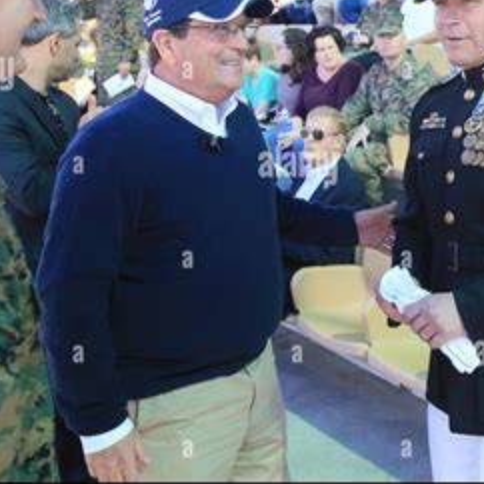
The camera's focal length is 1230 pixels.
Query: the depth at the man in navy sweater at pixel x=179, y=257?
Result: ~2278 mm
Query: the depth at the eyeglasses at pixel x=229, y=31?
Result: ~2378 mm
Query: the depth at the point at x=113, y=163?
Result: ~2225 mm
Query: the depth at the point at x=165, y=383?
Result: ~2309 mm
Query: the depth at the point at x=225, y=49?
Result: ~2381 mm
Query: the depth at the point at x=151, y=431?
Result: ~2327 mm
